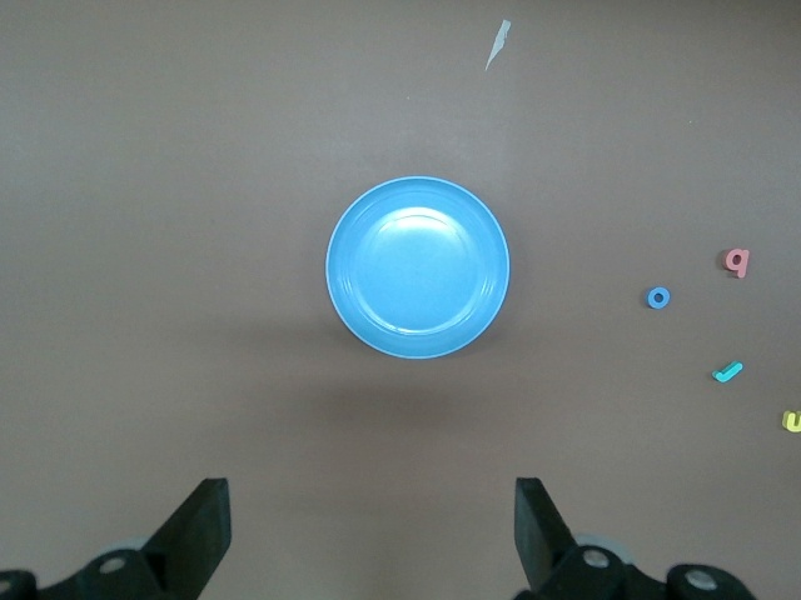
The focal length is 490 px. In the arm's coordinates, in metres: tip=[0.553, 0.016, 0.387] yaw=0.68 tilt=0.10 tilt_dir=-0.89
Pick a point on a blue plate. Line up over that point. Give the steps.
Blue plate: pixel (418, 253)
Spot straight below the gripper: (394, 297)
Error right in the image ~ 0.028 m
Error up in the image ~ 0.048 m
Image right, in the arm's axes = (cos(yaw), sin(yaw)) = (cos(0.68), sin(0.68)) = (0.778, 0.629)
Image up, in the arm's axes = (-sin(yaw), cos(yaw)) = (-0.629, 0.778)
Move = error right * image right + error up * image up = 0.028 * (0.778, 0.629) + 0.048 * (-0.629, 0.778) = (-0.008, 0.055) m
New position = tip + move = (0.553, 0.016) + (-0.008, 0.055) = (0.545, 0.071) m
Distance to move = sqrt((-0.008)**2 + 0.055**2) = 0.056 m
Lined up to begin with (within 0.02 m)? 0.056 >= 0.02, so no
